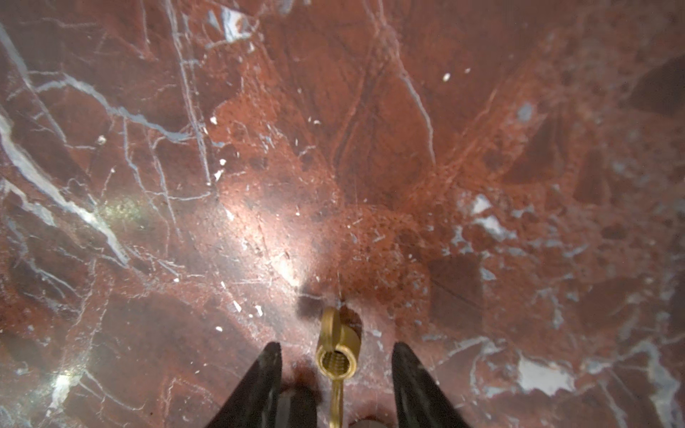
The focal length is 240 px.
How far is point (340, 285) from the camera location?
0.347 ft

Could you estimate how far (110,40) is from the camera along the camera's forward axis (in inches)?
4.10

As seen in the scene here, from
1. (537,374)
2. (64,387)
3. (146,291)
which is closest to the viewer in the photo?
(537,374)

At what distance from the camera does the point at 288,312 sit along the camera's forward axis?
114mm

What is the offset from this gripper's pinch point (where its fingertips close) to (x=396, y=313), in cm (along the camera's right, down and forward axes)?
(2.8, -1.1, 0.9)

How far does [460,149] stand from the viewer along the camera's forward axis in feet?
0.282

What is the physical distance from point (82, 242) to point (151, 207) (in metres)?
0.051

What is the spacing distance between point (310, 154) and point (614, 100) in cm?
10.0

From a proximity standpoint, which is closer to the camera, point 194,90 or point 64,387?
point 194,90

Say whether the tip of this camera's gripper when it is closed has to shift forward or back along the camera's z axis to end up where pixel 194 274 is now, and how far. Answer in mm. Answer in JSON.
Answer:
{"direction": "forward", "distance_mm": 26}

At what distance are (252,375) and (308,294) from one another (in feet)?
0.129

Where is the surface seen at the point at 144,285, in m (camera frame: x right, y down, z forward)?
(-0.100, 0.034, 0.127)

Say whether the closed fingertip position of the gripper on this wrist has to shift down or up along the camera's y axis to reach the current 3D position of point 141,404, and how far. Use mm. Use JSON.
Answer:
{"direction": "down", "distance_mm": 57}

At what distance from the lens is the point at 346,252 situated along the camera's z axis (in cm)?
10.2

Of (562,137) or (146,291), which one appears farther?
(146,291)

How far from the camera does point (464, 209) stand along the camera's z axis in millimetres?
90

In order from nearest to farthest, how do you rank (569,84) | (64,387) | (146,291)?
(569,84) → (146,291) → (64,387)

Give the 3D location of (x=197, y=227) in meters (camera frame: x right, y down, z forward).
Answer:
(-0.064, 0.005, 0.114)

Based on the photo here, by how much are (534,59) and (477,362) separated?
10.7 cm

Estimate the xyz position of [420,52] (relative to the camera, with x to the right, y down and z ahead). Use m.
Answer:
(0.030, -0.052, 0.082)

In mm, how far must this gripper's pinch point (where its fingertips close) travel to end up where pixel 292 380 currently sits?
43

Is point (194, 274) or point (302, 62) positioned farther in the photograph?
point (194, 274)

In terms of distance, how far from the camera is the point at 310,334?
4.49 inches

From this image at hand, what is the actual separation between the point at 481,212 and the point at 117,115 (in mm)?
160

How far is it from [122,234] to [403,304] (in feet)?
0.463

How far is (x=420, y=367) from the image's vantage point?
3.10 inches

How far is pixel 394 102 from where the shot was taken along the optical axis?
0.285ft
